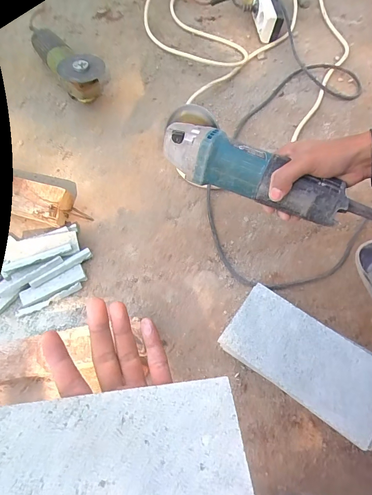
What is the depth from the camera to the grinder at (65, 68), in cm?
65.3
